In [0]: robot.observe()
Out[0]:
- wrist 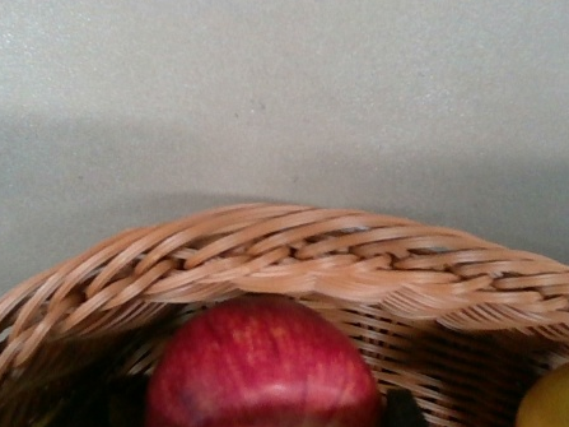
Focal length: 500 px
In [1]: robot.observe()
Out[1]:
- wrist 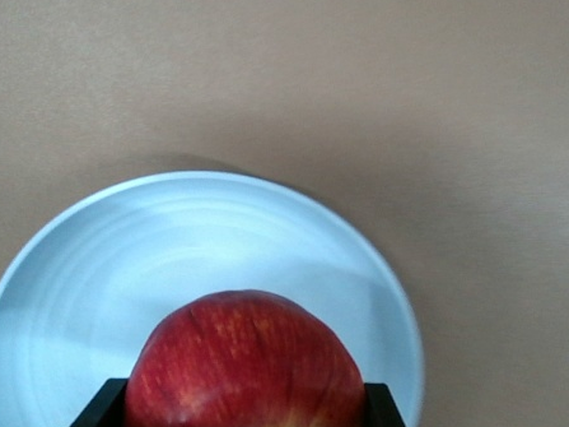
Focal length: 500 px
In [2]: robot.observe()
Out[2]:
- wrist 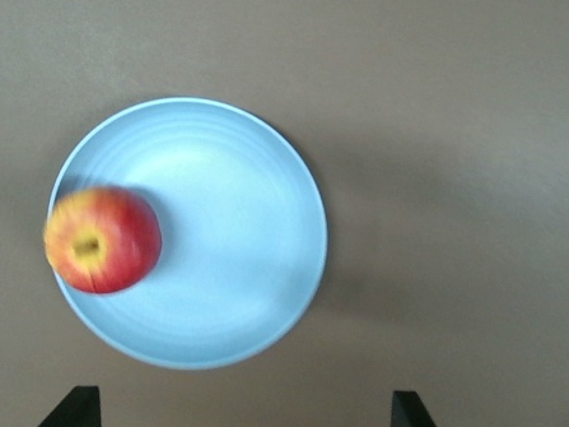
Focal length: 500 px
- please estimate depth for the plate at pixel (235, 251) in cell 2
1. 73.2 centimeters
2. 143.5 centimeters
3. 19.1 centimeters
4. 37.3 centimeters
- 4
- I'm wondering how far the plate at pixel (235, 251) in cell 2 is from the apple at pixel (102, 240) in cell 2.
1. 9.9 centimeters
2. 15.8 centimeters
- 1
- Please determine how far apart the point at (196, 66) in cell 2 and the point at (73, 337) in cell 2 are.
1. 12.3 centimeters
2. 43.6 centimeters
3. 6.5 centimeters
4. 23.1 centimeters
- 4
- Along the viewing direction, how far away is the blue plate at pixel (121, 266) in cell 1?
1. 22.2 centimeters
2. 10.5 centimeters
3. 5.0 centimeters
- 1
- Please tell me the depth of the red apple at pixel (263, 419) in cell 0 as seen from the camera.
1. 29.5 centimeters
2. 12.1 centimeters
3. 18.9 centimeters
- 2
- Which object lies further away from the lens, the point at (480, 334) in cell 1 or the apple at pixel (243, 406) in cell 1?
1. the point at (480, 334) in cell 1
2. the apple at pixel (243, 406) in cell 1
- 1
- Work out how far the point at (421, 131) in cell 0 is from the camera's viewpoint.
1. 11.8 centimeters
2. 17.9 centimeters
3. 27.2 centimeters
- 2
